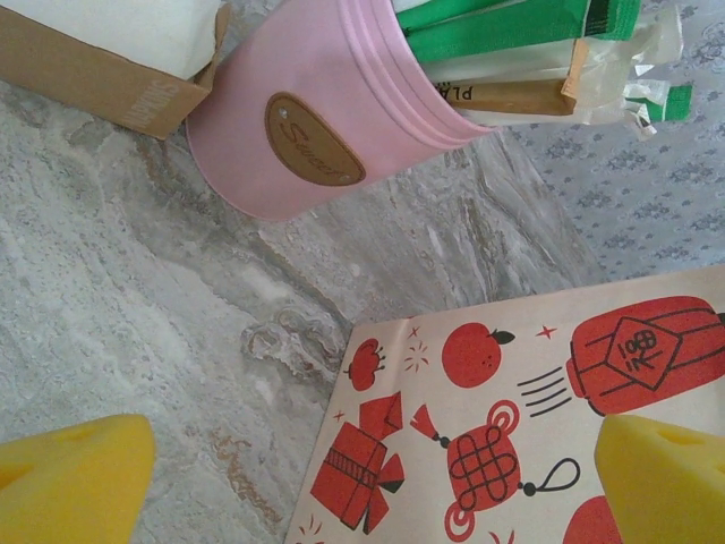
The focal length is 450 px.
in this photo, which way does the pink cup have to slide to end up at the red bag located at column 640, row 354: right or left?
Right
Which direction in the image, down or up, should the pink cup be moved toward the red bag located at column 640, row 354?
Down
